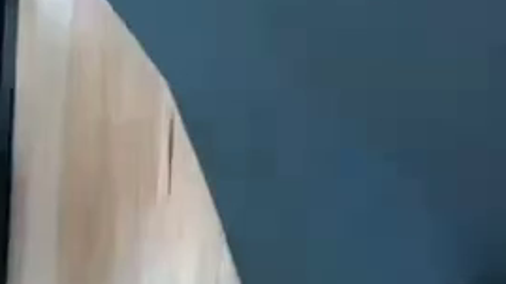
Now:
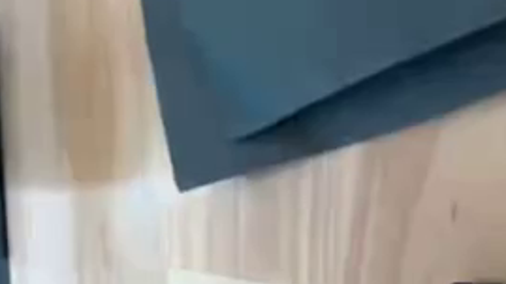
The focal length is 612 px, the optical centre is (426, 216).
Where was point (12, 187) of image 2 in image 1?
out of view
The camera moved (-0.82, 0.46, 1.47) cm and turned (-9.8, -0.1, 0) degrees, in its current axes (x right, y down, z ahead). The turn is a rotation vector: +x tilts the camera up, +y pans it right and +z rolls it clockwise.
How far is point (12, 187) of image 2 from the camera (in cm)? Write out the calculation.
Match in image 1: out of view, so can't triangulate
Depth: about 15.3 cm
